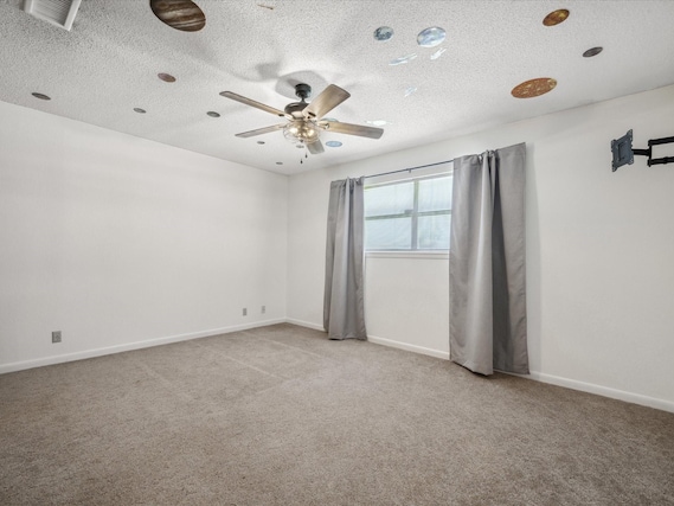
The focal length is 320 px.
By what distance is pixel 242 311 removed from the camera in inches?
191

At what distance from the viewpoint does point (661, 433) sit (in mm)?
2250

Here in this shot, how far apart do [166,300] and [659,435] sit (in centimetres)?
473

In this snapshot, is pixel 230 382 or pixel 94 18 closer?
pixel 94 18

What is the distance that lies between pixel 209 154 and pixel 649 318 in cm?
500

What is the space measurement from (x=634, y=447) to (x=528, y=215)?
195 centimetres

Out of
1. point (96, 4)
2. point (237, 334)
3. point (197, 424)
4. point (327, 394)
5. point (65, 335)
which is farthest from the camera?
point (237, 334)

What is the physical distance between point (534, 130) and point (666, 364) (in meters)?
2.23

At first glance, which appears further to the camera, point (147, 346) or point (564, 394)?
point (147, 346)

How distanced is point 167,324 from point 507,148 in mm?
4428

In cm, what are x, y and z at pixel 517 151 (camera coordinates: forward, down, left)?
(322, -100, -176)

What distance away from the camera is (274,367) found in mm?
3256

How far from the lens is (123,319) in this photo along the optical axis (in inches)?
143

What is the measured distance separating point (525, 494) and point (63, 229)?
4.38 m

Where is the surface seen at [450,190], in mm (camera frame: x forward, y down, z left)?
(3810, -737, -1325)

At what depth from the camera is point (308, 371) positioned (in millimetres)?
3192

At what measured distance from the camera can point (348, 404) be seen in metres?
2.51

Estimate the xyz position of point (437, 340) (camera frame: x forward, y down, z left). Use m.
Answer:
(3.77, 1.02, -1.16)

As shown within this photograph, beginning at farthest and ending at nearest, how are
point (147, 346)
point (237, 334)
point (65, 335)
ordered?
1. point (237, 334)
2. point (147, 346)
3. point (65, 335)

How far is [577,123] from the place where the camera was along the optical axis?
297 centimetres

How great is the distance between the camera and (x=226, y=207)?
184 inches

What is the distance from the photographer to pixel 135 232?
12.3ft

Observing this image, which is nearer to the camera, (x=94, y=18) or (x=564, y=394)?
(x=94, y=18)
